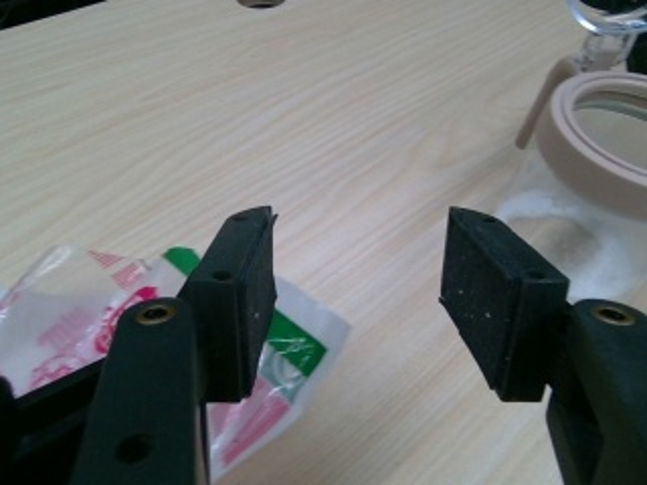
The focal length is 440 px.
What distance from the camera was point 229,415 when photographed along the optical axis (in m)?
0.145

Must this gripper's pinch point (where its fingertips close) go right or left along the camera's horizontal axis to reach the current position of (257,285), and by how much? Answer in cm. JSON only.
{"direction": "left", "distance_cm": 2.5}

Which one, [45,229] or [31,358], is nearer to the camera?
[31,358]

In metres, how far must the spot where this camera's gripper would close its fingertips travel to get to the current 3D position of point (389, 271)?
0.132

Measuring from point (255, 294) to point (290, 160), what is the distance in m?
0.216

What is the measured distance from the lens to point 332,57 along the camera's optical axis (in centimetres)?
37.1

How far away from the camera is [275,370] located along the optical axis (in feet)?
0.489

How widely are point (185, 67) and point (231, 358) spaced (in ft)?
1.097

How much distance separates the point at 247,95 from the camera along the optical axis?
13.18 inches

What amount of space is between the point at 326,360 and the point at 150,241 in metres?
0.148

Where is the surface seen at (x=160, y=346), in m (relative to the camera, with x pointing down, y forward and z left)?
(0.016, 0.066, 0.024)

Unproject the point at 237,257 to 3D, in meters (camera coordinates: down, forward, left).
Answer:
(0.003, 0.085, 0.016)

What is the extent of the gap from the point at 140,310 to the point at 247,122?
26.1 cm

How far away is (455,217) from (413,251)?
0.492 feet

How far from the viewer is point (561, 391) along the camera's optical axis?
0.236ft

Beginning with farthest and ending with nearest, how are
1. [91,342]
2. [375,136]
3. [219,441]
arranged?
[375,136] > [91,342] > [219,441]

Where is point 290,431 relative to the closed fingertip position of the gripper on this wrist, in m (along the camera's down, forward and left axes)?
(0.080, 0.078, 0.026)

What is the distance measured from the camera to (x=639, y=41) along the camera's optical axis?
0.215 metres

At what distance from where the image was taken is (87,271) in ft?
0.564

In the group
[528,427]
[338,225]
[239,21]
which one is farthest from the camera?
[239,21]

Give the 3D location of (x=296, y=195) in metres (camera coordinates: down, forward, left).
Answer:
(-0.030, 0.274, 0.017)

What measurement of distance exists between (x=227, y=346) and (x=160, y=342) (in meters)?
0.015

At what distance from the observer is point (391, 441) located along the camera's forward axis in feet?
0.615

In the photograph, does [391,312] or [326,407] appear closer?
[326,407]

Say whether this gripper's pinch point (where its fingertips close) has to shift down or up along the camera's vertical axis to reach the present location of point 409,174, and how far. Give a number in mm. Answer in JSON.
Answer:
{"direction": "up", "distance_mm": 46}

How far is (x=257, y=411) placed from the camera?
145 mm
